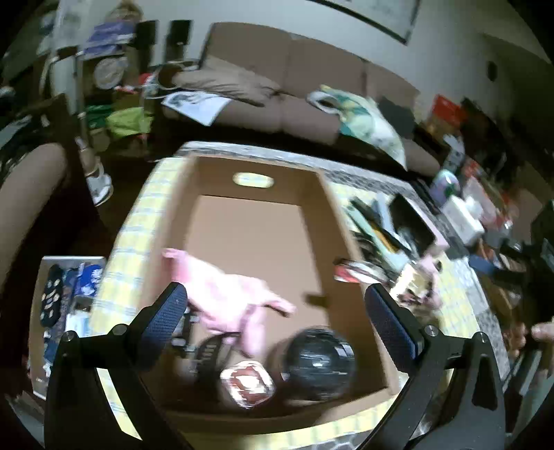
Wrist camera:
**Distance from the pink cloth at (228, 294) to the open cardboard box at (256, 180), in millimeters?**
208 millimeters

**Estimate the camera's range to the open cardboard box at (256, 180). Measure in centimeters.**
37.2 centimeters

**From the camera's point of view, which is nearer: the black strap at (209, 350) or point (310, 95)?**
the black strap at (209, 350)

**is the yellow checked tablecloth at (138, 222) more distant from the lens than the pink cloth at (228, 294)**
yes

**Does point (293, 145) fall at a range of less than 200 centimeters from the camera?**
yes

